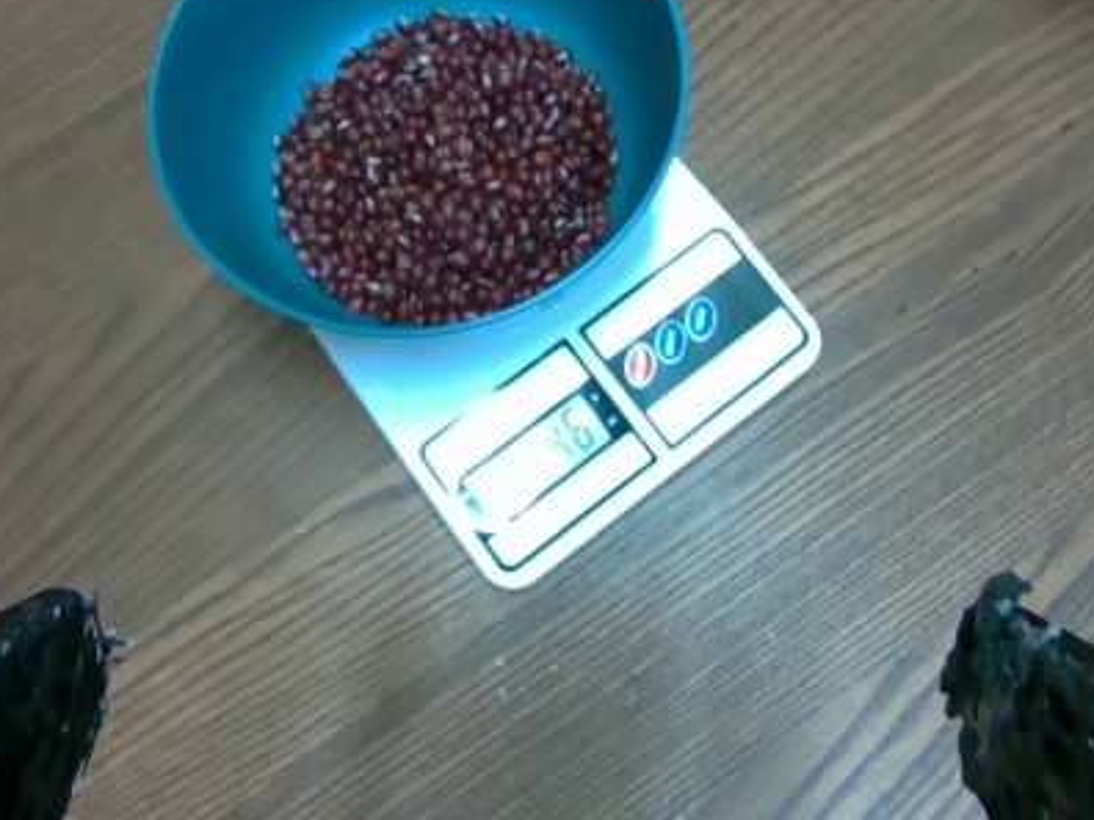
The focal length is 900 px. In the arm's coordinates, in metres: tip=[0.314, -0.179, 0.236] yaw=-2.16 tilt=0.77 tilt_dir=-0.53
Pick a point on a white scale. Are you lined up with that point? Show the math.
White scale: at (606, 418)
Going straight down, the gripper lands at: (573, 625)
Error right in the picture ≈ 0.013 m
Error up in the picture ≈ 0.072 m
Picture right, in the arm's axes = (cos(yaw), sin(yaw)) = (cos(-2.16), sin(-2.16)) = (-0.556, -0.831)
Picture up, in the arm's axes = (-sin(yaw), cos(yaw)) = (0.831, -0.556)
Move = error right × picture right + error up × picture up = 0.013 × (-0.556, -0.831) + 0.072 × (0.831, -0.556) = (0.053, -0.051) m
Target = tip + move = (0.314, -0.179) + (0.053, -0.051) = (0.367, -0.230) m
Distance to move = √(0.053² + (-0.051)²) = 0.074 m
Lined up (within 0.02 m)? 0.074 ≥ 0.02, so no
